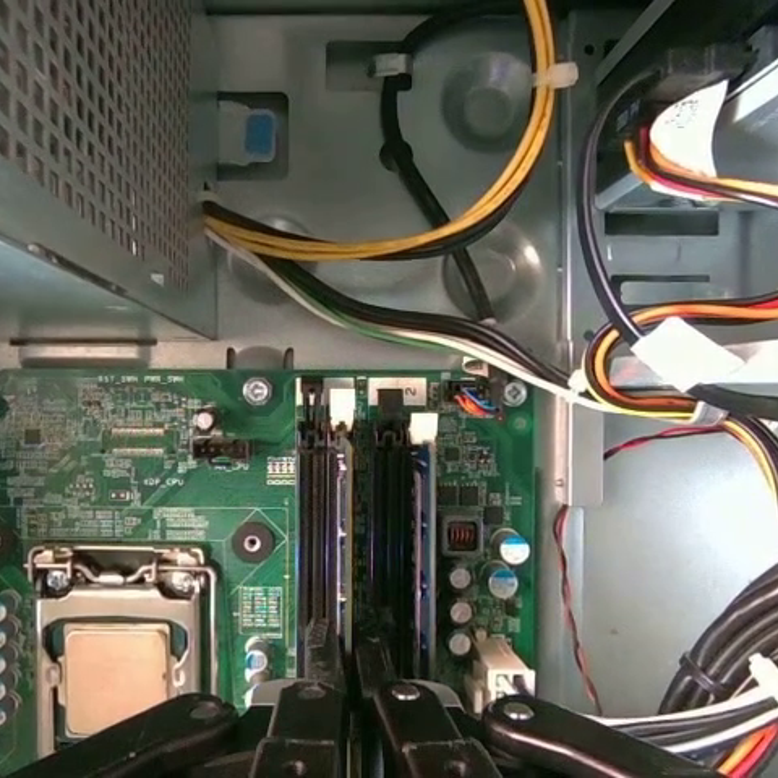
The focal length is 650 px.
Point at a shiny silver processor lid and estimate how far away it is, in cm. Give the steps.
Pixel: (120, 673)
Edges: (60, 681), (168, 677)
Size in pixels = √((168 - 60)² + (681 - 677)²) = 108 px
True size ≈ 3.1 cm
Depth = focal length · true size / size in pixels = 650 · 3.1 / 108 = 18.7 cm
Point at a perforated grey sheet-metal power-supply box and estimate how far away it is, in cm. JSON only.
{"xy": [34, 146], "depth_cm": 6.8}
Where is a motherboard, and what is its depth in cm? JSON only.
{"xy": [114, 469], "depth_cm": 18.4}
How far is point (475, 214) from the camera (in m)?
0.149
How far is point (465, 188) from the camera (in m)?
0.191
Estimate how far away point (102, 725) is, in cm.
17.9
